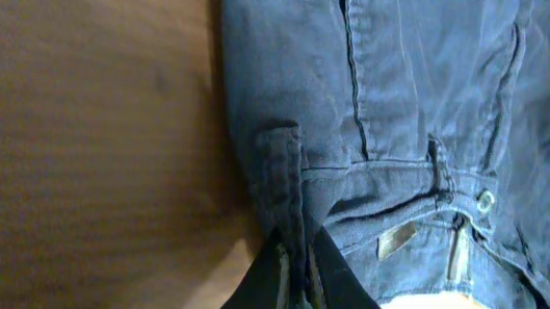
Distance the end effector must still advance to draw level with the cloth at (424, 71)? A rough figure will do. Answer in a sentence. Only counting the approach direction, the cloth at (424, 71) is forward of the fingertip plane by 11 cm.
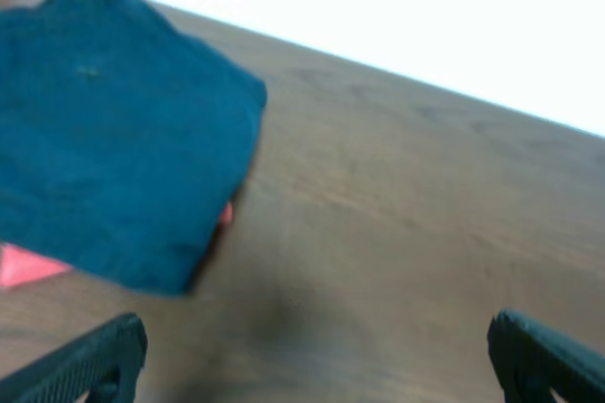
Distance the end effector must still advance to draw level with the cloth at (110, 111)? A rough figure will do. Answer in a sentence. Only counting the approach direction, the cloth at (110, 111) is forward of the fingertip plane by 22 cm.
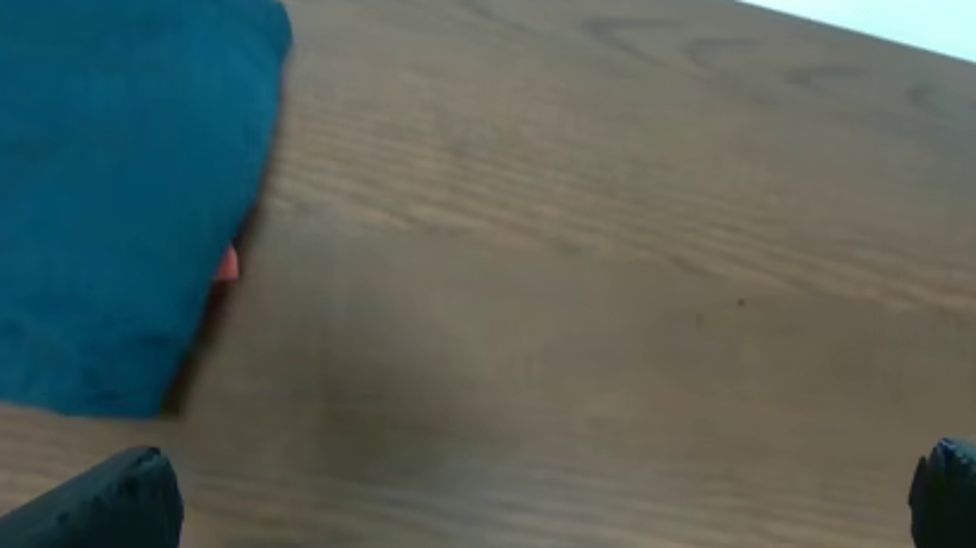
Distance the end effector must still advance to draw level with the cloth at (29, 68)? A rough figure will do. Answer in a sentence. Only counting the approach direction, the cloth at (29, 68) is forward of the fingertip plane by 28 cm.
